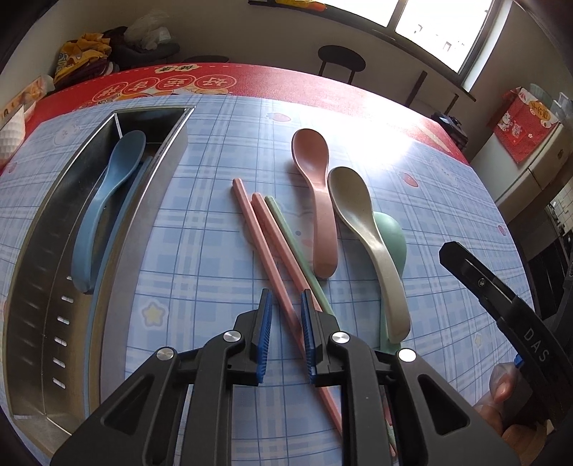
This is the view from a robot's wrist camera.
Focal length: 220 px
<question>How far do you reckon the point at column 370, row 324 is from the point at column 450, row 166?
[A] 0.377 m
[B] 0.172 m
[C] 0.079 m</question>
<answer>[A] 0.377 m</answer>
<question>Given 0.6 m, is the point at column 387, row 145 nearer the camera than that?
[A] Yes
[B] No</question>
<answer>[A] Yes</answer>
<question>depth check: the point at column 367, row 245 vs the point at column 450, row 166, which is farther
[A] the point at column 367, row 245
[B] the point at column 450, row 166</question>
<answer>[B] the point at column 450, row 166</answer>
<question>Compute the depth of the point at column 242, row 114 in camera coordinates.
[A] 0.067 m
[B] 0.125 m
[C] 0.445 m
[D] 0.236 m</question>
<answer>[D] 0.236 m</answer>
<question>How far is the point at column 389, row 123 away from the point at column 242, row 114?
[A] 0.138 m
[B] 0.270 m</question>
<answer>[B] 0.270 m</answer>
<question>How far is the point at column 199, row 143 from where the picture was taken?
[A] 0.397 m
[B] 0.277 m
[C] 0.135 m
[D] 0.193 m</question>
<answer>[D] 0.193 m</answer>
